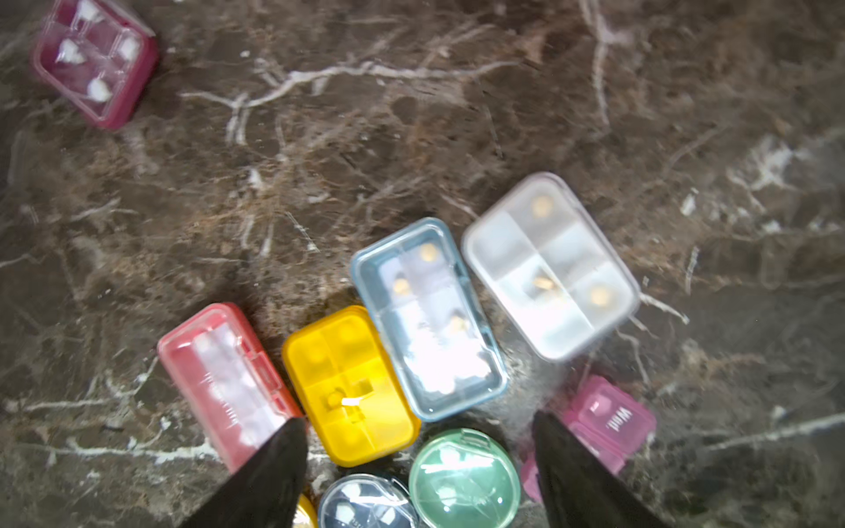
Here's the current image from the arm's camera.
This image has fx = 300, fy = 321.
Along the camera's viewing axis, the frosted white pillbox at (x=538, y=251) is 174 millimetres out.
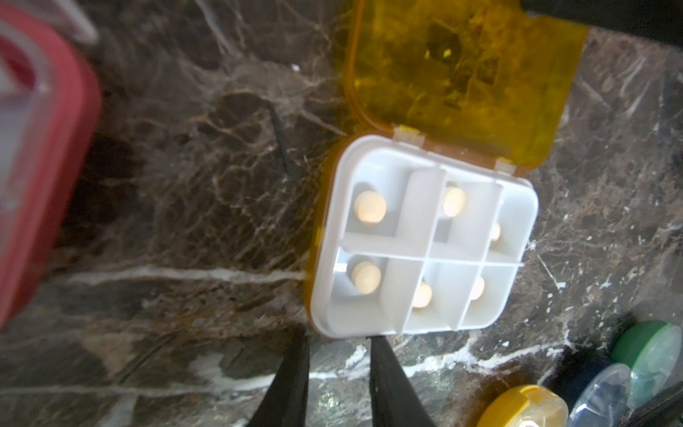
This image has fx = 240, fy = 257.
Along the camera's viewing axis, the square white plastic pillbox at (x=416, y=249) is 86 millimetres out.
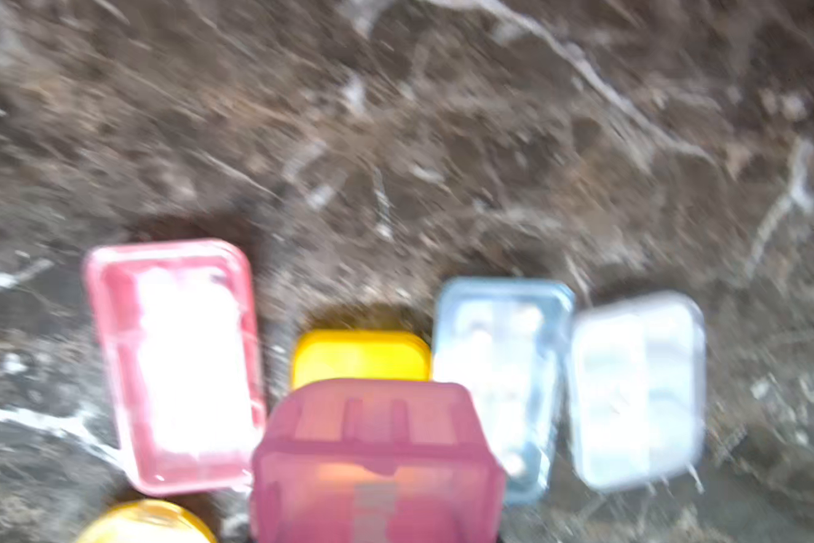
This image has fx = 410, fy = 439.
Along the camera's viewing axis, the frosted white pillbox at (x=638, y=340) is 211 millimetres out.
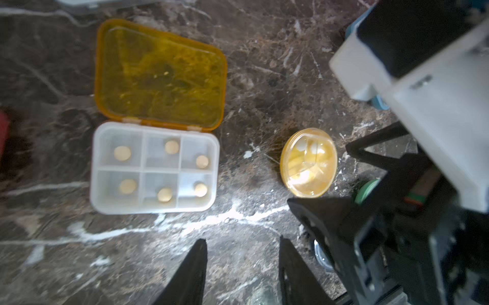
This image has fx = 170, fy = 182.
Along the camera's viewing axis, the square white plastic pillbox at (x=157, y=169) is 152 millimetres out.
